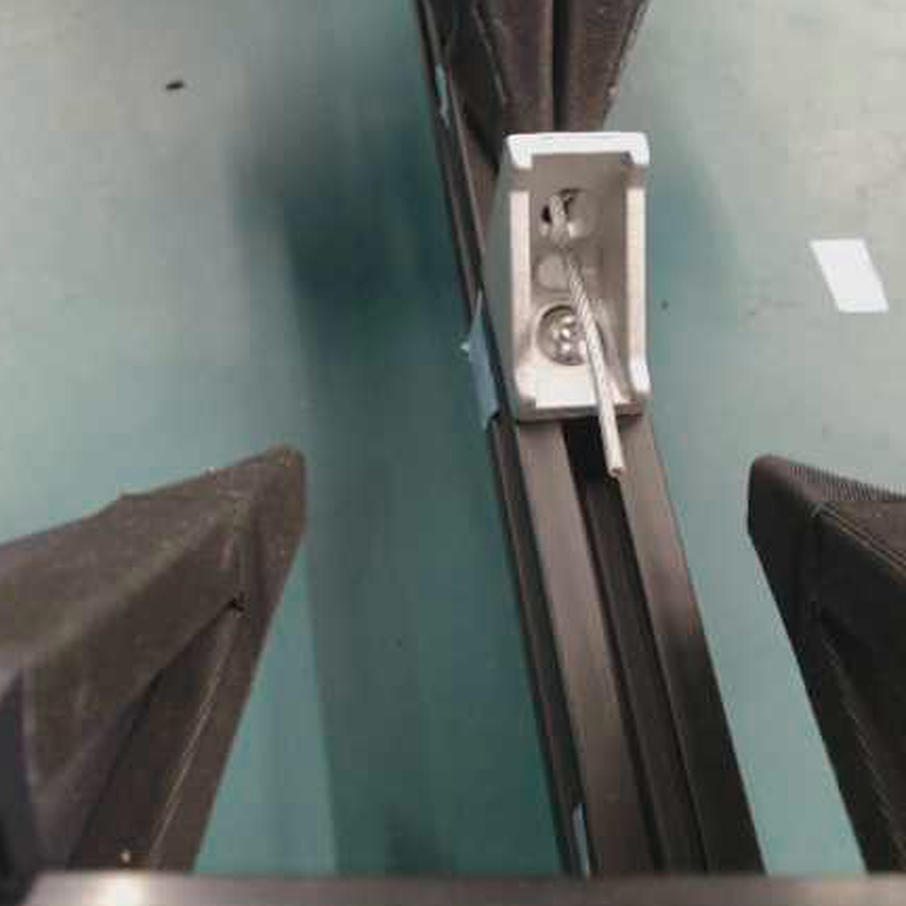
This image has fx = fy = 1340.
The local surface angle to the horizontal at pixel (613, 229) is 86 deg.
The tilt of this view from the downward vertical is 34 deg.
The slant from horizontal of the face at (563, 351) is 9 deg.
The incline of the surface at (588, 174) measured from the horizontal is 84 deg.
